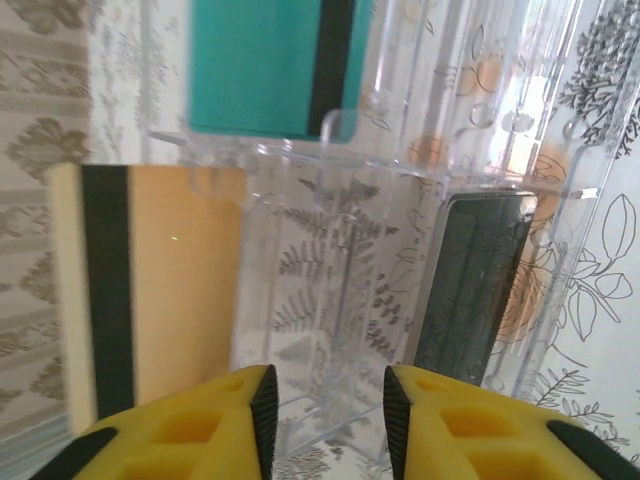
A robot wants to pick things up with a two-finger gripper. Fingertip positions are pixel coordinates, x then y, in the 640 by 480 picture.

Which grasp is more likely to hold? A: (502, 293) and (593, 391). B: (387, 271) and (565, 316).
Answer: B

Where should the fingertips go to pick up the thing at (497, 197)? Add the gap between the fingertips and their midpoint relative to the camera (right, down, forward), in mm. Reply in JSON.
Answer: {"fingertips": [[434, 383], [538, 153]], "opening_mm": 87, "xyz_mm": [52, 14, 128]}

